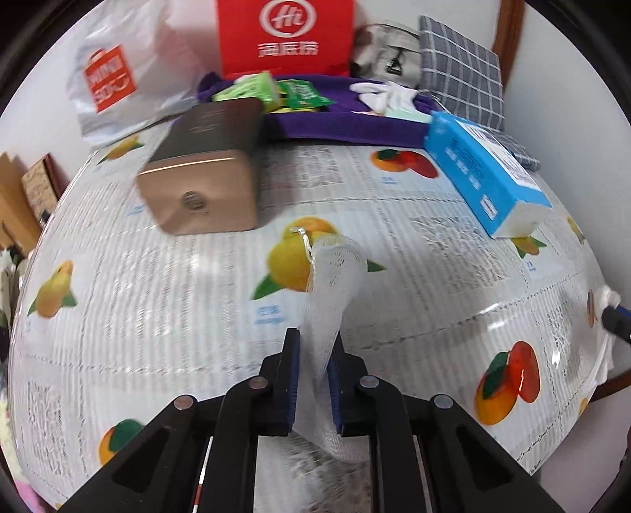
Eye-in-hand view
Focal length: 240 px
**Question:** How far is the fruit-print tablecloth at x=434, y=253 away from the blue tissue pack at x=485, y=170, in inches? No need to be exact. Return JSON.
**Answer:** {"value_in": 4}

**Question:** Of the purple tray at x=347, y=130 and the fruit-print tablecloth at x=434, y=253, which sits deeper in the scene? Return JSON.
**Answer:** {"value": "purple tray"}

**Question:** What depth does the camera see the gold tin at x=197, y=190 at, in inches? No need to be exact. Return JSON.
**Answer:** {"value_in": 5}

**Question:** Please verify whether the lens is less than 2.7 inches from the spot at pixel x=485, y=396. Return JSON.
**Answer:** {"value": false}

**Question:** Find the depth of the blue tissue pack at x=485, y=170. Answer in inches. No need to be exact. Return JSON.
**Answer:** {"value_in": 7}

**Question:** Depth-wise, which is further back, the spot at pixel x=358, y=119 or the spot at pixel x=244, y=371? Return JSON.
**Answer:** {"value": "spot at pixel x=358, y=119"}

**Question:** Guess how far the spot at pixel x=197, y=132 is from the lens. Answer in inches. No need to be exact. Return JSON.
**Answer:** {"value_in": 6}

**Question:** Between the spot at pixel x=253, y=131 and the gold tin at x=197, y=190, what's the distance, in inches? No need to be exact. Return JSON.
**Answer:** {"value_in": 2}

